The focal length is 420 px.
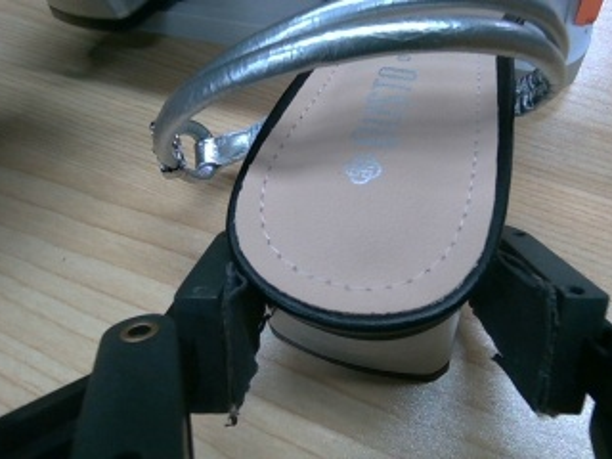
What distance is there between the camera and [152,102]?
0.182m

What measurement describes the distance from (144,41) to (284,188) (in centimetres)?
17.0

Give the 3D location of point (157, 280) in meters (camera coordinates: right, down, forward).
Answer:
(-0.047, 0.016, 0.137)

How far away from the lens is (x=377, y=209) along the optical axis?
7.0 centimetres

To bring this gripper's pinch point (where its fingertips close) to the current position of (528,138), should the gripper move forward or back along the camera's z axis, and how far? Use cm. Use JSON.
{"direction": "forward", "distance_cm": 2.9}

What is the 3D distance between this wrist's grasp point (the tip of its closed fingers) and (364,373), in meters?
0.033

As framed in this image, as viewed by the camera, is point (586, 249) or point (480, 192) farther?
point (586, 249)

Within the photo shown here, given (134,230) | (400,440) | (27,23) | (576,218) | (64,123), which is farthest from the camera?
(27,23)

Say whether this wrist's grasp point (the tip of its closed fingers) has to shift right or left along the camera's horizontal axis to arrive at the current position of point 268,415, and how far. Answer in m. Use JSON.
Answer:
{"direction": "left", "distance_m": 0.026}

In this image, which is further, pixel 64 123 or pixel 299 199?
pixel 64 123

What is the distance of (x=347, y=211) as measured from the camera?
71mm

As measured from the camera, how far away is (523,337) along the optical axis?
0.074 m

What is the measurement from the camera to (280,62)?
0.205ft

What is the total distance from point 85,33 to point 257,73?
0.654 feet

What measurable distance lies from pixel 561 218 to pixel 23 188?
0.636ft

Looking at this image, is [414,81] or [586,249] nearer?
[414,81]

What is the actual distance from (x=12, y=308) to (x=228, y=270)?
0.105m

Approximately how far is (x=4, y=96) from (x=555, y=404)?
9.51 inches

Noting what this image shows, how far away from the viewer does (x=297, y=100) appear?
0.289 feet

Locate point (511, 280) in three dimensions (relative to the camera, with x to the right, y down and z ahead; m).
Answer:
(0.039, 0.010, 0.076)

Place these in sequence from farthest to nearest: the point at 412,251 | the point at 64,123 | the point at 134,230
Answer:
the point at 64,123, the point at 134,230, the point at 412,251

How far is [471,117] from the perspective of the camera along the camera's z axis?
0.075 metres

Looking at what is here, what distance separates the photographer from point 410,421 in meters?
0.104

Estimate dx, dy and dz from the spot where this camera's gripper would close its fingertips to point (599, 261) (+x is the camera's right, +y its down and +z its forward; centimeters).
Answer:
(7.0, 0.3, 0.4)

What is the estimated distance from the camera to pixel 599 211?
0.123m

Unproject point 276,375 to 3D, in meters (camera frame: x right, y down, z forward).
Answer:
(-0.008, 0.040, 0.116)

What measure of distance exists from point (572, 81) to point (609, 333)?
4.90 inches
